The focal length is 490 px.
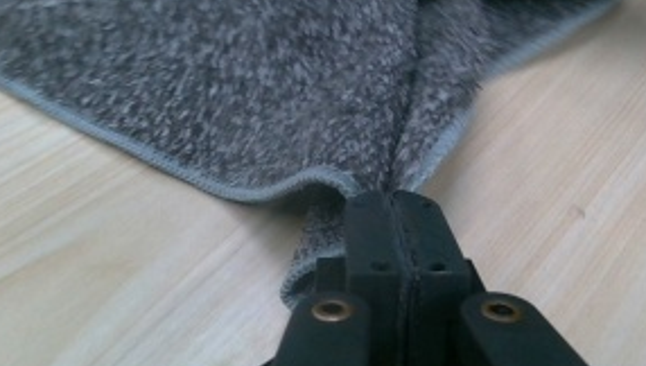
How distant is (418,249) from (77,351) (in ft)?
0.333

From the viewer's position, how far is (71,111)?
17.7 cm

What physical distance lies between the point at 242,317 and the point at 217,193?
0.043 metres

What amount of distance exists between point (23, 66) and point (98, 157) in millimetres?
50

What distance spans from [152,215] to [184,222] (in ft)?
0.034

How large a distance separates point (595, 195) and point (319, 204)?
10.0 centimetres

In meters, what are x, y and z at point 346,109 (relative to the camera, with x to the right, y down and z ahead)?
(0.008, -0.025, 0.166)

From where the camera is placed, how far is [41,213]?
0.509 ft

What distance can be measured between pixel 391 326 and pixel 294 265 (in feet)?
0.212

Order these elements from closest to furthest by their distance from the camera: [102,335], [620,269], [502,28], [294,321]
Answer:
[294,321] < [102,335] < [620,269] < [502,28]

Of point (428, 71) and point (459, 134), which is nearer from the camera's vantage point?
point (459, 134)

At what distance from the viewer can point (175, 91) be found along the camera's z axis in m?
0.180

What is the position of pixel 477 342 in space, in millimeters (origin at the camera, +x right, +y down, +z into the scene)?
(21, 22, 65)

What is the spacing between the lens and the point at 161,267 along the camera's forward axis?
14.7cm

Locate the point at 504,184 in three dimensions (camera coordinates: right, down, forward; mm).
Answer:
(65, 0, 172)

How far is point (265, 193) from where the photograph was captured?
153 mm

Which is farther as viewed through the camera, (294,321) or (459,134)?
(459,134)

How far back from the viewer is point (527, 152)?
7.13 inches

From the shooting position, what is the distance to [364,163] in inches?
5.70

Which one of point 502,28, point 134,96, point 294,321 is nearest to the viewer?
point 294,321

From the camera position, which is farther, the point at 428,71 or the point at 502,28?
the point at 502,28

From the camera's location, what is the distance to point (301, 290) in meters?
0.136

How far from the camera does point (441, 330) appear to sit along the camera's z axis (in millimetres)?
78
